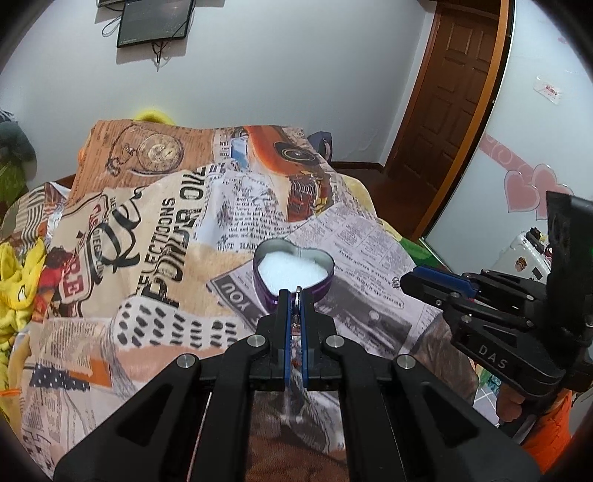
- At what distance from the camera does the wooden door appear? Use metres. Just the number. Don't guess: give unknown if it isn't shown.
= 1.248
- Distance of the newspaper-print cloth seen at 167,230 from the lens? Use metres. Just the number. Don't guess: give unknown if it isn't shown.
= 0.298
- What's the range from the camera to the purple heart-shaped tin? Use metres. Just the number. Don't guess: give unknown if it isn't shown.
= 0.277
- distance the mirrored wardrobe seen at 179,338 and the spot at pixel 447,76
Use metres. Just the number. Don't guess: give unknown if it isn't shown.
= unknown
